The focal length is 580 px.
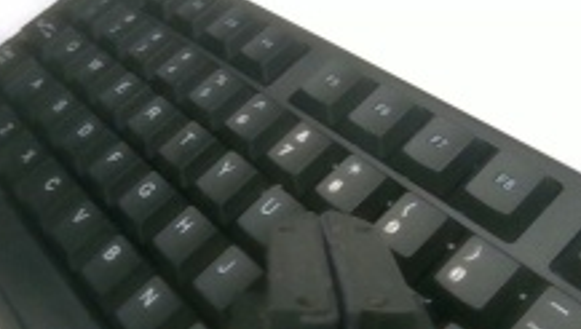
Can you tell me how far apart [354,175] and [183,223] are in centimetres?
4.6

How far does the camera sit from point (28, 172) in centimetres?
18.1

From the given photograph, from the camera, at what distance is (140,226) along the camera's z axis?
6.13 inches

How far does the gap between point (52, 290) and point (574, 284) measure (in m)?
0.13

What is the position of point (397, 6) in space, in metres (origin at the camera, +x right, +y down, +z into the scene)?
(0.038, -0.056, 0.216)

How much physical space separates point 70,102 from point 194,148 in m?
0.06

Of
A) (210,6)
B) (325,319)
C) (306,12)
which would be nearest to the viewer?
(325,319)

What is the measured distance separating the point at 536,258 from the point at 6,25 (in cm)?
25.5

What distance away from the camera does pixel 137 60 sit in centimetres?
19.8

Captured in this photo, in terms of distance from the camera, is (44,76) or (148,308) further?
(44,76)

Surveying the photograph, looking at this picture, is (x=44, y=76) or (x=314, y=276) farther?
(x=44, y=76)

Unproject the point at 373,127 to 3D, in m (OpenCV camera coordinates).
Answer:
(0.021, -0.009, 0.154)

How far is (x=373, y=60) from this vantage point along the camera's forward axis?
20.3 centimetres

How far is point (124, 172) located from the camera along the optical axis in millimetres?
169

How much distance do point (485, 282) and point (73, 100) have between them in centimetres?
14.3

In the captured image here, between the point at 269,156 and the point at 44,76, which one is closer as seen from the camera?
the point at 269,156

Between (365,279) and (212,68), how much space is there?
4.67 inches

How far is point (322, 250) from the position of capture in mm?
97

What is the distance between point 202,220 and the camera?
0.495 ft

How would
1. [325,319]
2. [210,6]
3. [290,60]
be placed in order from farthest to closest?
1. [210,6]
2. [290,60]
3. [325,319]

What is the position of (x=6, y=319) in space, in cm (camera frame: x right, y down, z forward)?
(-7.9, 4.3, 15.5)

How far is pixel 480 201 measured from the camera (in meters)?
0.13

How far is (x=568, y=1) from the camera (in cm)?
19.7
